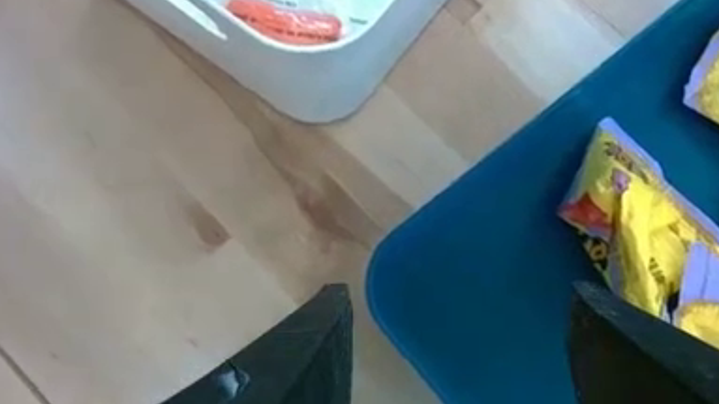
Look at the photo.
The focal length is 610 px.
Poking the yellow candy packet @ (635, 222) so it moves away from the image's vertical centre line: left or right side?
left
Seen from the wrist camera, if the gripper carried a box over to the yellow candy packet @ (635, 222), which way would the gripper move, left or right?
right
